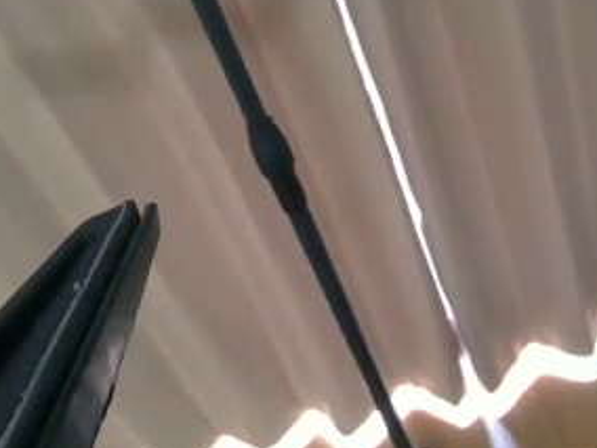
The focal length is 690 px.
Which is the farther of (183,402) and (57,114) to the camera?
(183,402)

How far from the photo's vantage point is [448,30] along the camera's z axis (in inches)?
33.25

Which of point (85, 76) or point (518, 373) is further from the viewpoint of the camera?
point (518, 373)

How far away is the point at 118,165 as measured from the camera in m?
0.930

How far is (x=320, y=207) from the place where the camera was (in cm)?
100.8

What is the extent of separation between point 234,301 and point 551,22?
623 mm

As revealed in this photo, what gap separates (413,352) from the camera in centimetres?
118.8

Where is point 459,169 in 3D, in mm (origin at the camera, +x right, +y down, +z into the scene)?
(229, -78, 964)

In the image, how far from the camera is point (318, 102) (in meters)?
0.888

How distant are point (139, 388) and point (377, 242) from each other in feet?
1.647

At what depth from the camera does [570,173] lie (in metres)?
0.980

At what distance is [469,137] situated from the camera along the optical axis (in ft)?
3.085

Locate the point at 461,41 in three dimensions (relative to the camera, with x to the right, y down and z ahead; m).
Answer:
(0.205, -0.230, 0.855)

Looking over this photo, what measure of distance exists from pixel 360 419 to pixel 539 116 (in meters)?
0.670

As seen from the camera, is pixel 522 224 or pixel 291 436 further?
pixel 291 436

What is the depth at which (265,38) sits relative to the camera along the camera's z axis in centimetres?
84.2

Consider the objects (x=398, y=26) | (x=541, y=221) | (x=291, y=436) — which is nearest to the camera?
(x=398, y=26)

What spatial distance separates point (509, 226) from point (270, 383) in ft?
1.691

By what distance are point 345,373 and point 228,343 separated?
0.711 feet

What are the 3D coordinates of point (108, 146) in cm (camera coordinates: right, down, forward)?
(-24.3, -10.0, 91.1)

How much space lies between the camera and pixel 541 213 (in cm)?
101.7

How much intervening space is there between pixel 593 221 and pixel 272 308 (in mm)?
528

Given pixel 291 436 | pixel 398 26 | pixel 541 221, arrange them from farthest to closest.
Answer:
pixel 291 436
pixel 541 221
pixel 398 26
